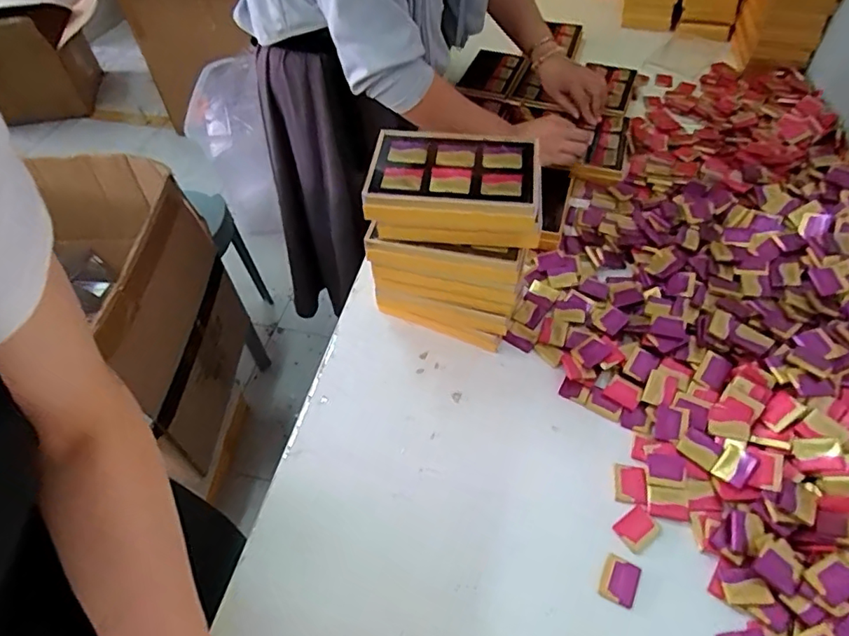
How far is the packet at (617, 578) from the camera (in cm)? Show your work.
Edges: (625, 559), (613, 602)
Actual size ~ 4.3 cm
Size in pixels = sqrt((625 - 613)**2 + (602 - 559)**2) = 45 px
Focal length ~ 540 px
Depth = focal length * actual size / size in pixels = 540 * 4.3 / 45 = 51.6 cm
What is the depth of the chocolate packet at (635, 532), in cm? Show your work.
Edges: (622, 515), (649, 545)
Actual size ~ 4.0 cm
Size in pixels = sqrt((649 - 622)**2 + (545 - 515)**2) = 40 px
Depth = focal length * actual size / size in pixels = 540 * 4.0 / 40 = 54.0 cm
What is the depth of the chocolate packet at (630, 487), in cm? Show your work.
Edges: (631, 465), (631, 504)
Actual size ~ 4.1 cm
Size in pixels = 504 - 465 = 39 px
Depth = focal length * actual size / size in pixels = 540 * 4.1 / 39 = 56.8 cm
